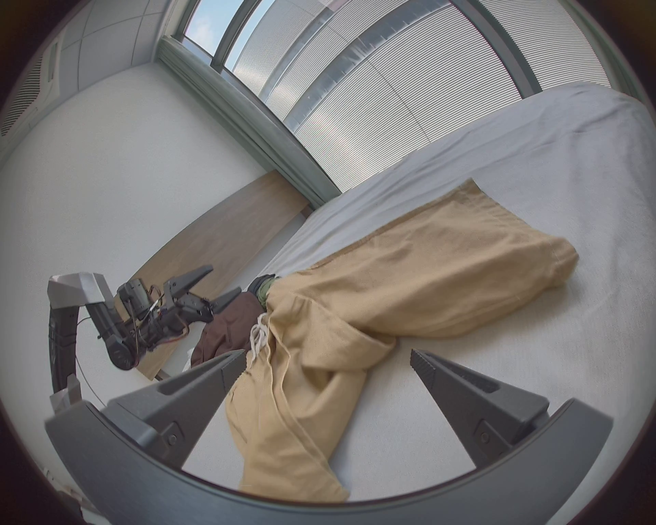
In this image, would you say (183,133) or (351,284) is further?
(183,133)

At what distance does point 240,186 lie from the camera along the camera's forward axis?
44.29 inches

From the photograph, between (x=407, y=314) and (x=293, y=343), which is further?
(x=293, y=343)

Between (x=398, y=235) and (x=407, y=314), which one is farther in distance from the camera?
(x=398, y=235)

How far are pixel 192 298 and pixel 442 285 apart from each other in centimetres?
34.3

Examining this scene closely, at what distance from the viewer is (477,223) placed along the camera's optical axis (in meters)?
0.15

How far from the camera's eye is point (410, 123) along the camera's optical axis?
2.601 feet

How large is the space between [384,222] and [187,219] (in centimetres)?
106.7

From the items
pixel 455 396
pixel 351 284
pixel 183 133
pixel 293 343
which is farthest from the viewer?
pixel 183 133

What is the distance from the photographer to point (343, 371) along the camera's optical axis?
0.13 metres

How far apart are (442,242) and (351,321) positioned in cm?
12.5

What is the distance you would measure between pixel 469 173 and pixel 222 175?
1353 mm

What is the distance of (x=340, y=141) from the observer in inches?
41.17

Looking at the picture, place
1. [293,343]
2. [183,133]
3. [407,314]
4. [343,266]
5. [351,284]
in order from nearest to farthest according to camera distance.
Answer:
1. [407,314]
2. [293,343]
3. [351,284]
4. [343,266]
5. [183,133]

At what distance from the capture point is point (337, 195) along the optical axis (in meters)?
1.25

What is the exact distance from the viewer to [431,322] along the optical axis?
11.7 cm

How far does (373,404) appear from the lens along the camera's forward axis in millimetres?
121

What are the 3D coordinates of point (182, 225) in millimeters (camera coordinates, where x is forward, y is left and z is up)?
(825, 825, 214)

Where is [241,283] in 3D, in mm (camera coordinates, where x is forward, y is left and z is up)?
(934, 483, -115)

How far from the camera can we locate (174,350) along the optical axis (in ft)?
2.03

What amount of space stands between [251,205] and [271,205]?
0.451 feet

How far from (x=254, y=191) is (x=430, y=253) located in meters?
1.22

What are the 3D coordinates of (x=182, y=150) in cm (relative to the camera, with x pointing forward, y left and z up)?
(87.5, 99.8, 77.6)
